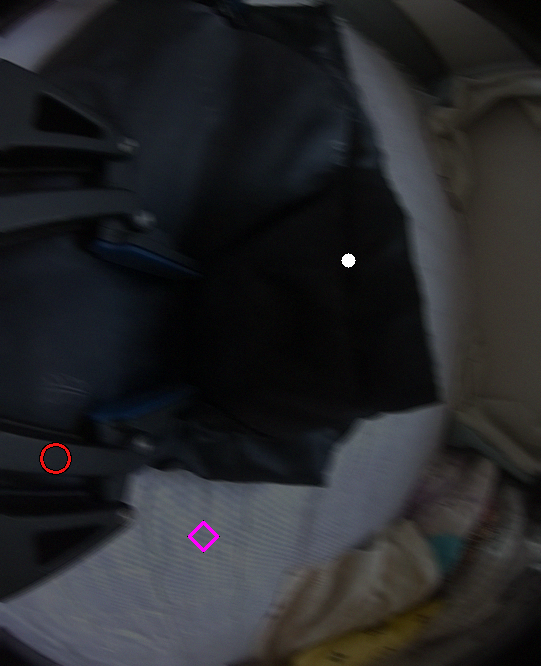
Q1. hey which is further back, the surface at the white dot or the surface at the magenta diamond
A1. the surface at the magenta diamond

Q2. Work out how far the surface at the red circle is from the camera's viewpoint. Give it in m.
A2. 0.039 m

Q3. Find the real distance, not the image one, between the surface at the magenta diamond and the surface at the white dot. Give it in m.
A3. 0.192 m

